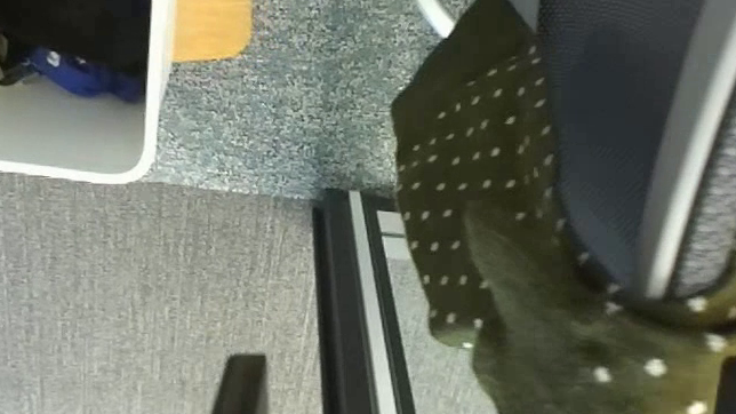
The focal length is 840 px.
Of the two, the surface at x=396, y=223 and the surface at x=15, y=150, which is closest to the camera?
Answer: The surface at x=15, y=150, I think.
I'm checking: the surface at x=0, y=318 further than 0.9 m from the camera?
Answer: yes
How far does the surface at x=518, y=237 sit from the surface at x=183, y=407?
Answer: The distance is about 1.63 m.
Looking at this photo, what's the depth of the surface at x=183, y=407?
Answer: Depth: 1.74 m.
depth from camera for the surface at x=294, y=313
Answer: 1.64 m or so.
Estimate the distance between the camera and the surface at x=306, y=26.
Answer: Maybe 1.37 m.
